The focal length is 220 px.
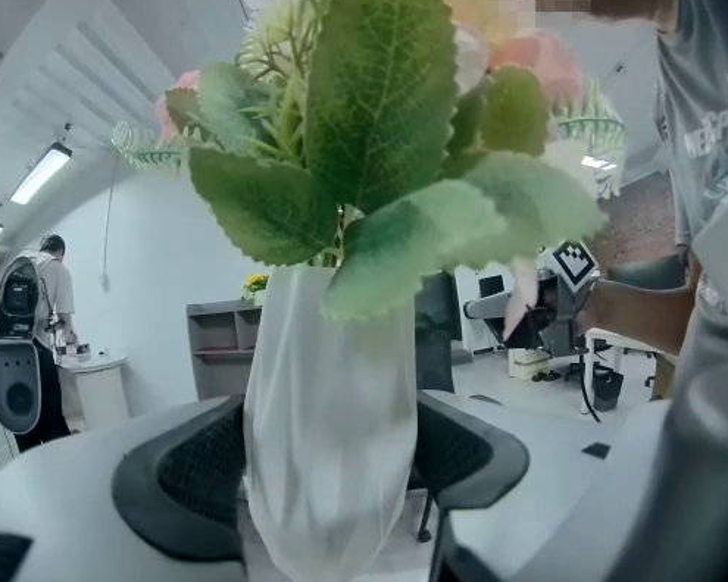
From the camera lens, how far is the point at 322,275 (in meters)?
0.082

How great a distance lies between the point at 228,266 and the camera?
3.716 feet

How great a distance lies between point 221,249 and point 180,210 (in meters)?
0.463

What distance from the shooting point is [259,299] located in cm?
98.4

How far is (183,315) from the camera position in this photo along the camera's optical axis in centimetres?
109.3

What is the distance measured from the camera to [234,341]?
1084mm

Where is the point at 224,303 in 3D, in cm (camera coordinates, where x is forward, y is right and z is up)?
(110.2, -78.3, -7.5)

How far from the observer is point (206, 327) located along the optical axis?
1.070m

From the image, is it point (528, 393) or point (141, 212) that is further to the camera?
point (528, 393)

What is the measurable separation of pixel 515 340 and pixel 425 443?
33.3cm

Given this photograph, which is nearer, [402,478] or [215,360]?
[402,478]

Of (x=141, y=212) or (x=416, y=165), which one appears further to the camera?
(x=141, y=212)

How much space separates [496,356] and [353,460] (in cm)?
409.8

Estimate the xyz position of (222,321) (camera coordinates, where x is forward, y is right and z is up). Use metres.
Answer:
(1.082, -0.781, -0.174)

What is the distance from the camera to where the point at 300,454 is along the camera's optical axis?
0.073 metres

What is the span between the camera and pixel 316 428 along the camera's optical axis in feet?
0.247

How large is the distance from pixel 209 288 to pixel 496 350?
413.4 cm

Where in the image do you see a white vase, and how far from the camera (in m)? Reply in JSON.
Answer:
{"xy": [331, 412], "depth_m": 0.077}
